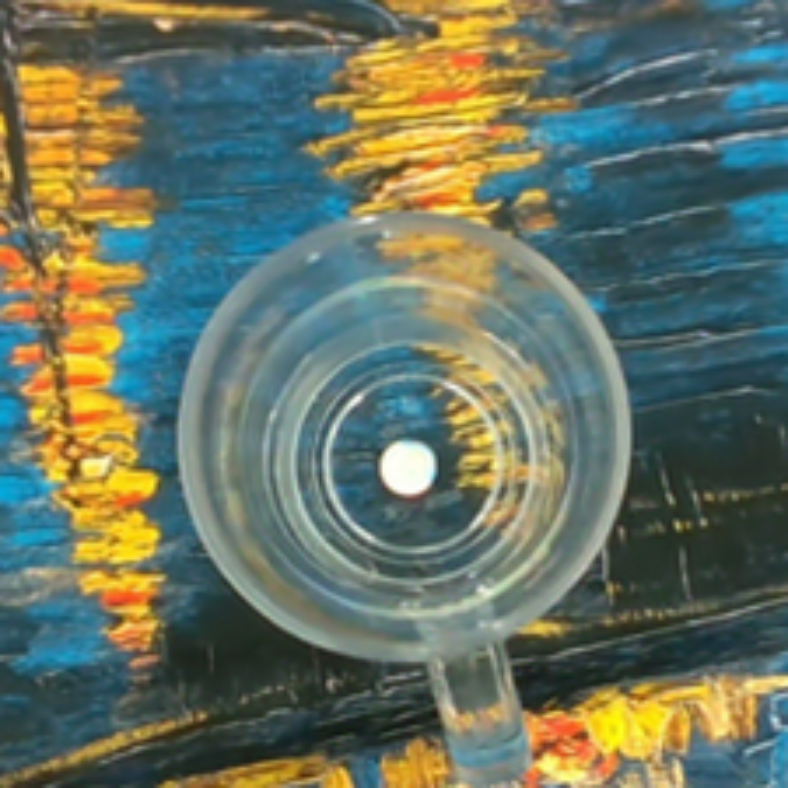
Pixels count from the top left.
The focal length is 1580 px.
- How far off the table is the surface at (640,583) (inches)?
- Its height is 0.0 in.
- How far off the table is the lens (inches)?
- The camera is at 17.6 in.
